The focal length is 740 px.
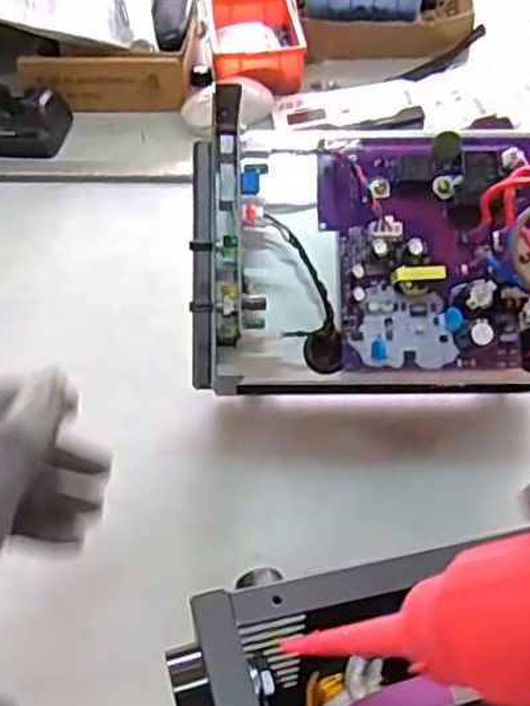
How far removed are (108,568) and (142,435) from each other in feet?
0.336

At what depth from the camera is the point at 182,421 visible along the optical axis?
53.1 centimetres

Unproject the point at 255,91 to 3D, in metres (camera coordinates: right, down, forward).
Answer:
(-0.009, -0.261, 0.756)

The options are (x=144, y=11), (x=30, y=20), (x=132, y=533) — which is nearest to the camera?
(x=132, y=533)

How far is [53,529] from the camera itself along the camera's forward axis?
0.367 m

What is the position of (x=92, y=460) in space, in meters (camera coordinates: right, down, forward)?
(-0.089, 0.055, 0.377)

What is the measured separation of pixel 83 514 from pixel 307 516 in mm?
164

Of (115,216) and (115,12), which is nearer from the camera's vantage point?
(115,216)

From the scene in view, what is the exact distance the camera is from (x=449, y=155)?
1.389 feet

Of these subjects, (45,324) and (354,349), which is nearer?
(354,349)

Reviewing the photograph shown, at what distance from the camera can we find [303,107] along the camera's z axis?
0.790 m

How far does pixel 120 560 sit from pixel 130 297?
0.781 ft

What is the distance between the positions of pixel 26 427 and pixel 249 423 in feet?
0.779

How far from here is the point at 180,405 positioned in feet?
1.782

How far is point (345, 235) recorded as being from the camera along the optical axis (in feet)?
1.403

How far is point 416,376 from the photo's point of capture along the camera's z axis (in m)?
0.420

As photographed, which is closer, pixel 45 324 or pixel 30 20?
pixel 45 324

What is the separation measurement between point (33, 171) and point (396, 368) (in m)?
0.478

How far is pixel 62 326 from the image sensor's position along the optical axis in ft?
1.961

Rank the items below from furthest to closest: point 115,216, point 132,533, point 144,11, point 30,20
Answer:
1. point 144,11
2. point 30,20
3. point 115,216
4. point 132,533

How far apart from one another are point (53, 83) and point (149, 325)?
34.9 centimetres

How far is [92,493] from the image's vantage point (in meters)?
0.376

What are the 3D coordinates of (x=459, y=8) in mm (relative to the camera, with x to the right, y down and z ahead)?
(230, -406, 907)
